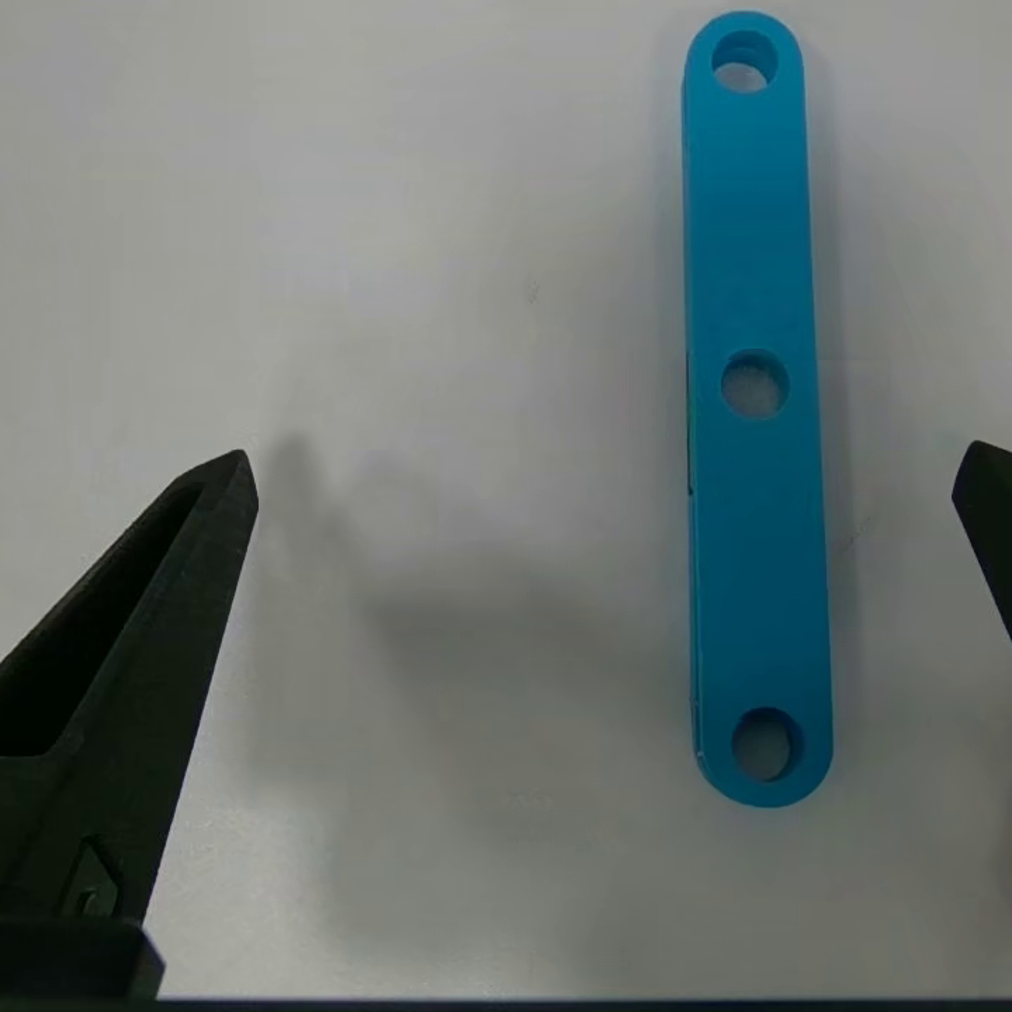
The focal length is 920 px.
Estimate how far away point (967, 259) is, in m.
0.139
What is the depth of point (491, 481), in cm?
13.8
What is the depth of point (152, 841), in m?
0.093
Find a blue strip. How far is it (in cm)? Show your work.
Position in the image: (749, 286)
Opposite edges: (690, 411), (817, 407)
Size in the image = sqrt((817 - 690)^2 + (411 - 407)^2) = 127 px
True size ≈ 1.8 cm
Depth = focal length * true size / size in the image = 920 * 1.8 / 127 = 13.0 cm
